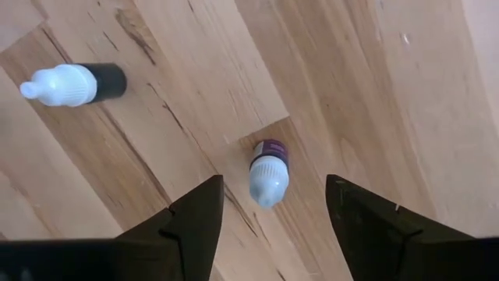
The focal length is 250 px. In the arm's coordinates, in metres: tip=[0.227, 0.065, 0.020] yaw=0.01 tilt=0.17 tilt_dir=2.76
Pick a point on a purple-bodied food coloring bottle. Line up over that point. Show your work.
Purple-bodied food coloring bottle: pixel (267, 172)
Spot straight below the gripper: (276, 184)
Offset right in the image ≈ -0.005 m
Offset up in the image ≈ 0.007 m
Image right, in the arm's axes = (cos(yaw), sin(yaw)) = (cos(0.01), sin(0.01)) = (1.000, 0.010)
Image up, in the arm's axes = (-sin(yaw), cos(yaw)) = (-0.010, 1.000)
Move = offset right × image right + offset up × image up = -0.005 × (1.000, 0.010) + 0.007 × (-0.010, 1.000) = (-0.005, 0.007) m
Target = tip + move = (0.227, 0.065) + (-0.005, 0.007) = (0.222, 0.072) m
Length of the move = √((-0.005)² + 0.007²) = 0.009 m
Lined up before the move (within 0.02 m)? 0.009 < 0.02, so yes
